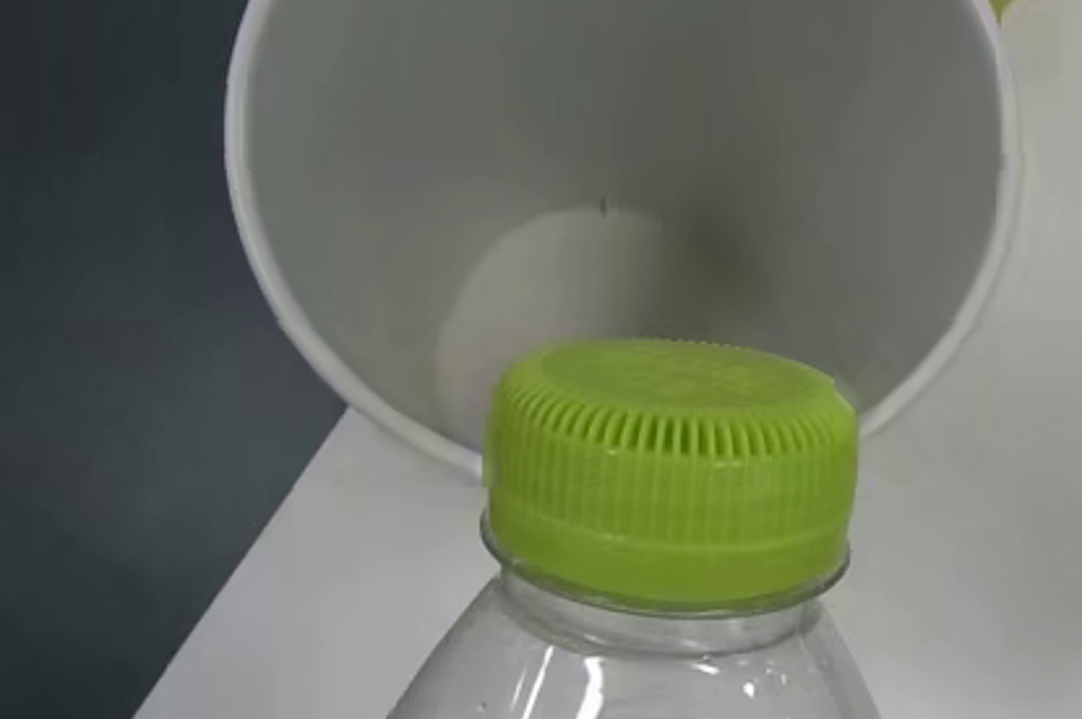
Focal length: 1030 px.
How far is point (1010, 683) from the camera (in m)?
0.48
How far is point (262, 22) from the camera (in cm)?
26.4
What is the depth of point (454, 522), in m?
0.48
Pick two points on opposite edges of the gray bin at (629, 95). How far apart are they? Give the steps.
Real span ≈ 20.5 cm
Opposite edges: (225, 160), (1004, 73)
Span in the image = sqrt((1004 - 225)^2 + (160 - 73)^2) = 784 px
